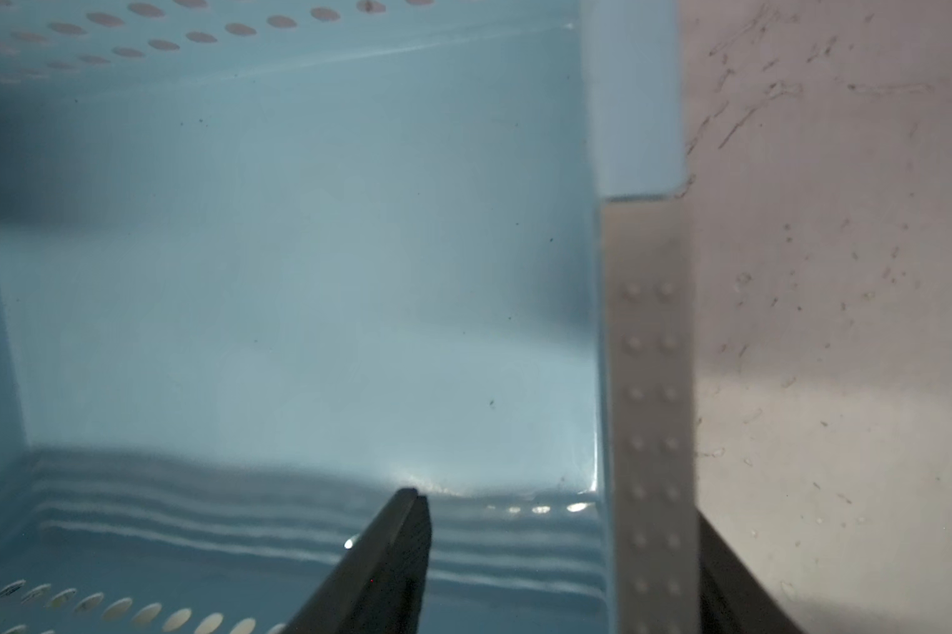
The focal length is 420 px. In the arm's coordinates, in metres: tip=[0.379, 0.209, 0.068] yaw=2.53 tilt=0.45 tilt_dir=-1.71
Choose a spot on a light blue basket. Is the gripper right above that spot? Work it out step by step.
Light blue basket: at (300, 128)
Going straight down, the gripper lands at: (567, 418)
Error right in the picture ≈ -0.097 m
Error up in the picture ≈ 0.092 m
Picture right, in the arm's axes = (cos(yaw), sin(yaw)) = (cos(2.53), sin(2.53)) = (-0.819, 0.574)
Picture up, in the arm's axes = (-sin(yaw), cos(yaw)) = (-0.574, -0.819)
Move = error right · picture right + error up · picture up = -0.097 · (-0.819, 0.574) + 0.092 · (-0.574, -0.819) = (0.027, -0.131) m
Goal = tip + move = (0.379, 0.209) + (0.027, -0.131) = (0.406, 0.078) m
Length of the move = √(0.027² + (-0.131)²) = 0.134 m
Lined up (within 0.02 m)? 0.134 ≥ 0.02, so no
